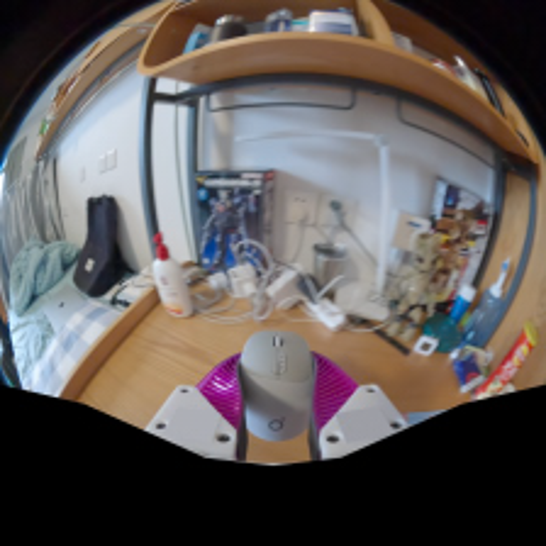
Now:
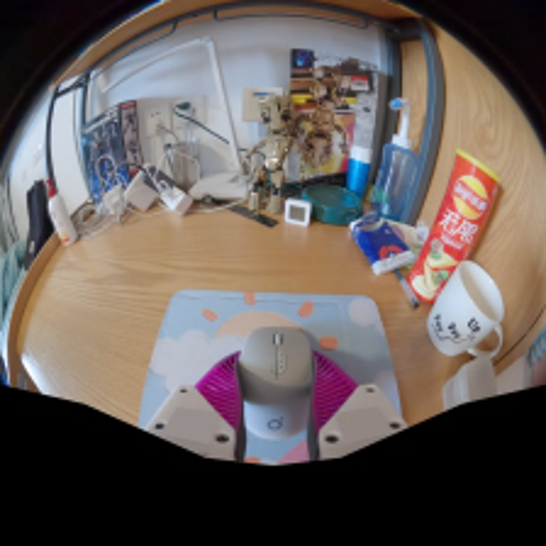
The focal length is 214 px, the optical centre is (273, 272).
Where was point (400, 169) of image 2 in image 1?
[489, 310]
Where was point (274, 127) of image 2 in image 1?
[424, 268]
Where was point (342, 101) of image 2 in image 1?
[466, 243]
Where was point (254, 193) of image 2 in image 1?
[397, 323]
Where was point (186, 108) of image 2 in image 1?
[338, 209]
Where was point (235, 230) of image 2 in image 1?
[383, 356]
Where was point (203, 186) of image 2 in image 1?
[346, 299]
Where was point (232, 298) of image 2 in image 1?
hidden
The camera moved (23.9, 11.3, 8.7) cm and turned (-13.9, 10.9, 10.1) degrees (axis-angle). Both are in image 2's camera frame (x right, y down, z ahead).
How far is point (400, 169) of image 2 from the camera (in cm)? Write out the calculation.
Match in image 1: (489, 310)
Lens distortion: too large to triangulate
Depth ≈ 30.3 cm
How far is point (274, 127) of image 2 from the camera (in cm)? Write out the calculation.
Match in image 1: (424, 268)
Lens distortion: too large to triangulate
Depth ≈ 33.4 cm
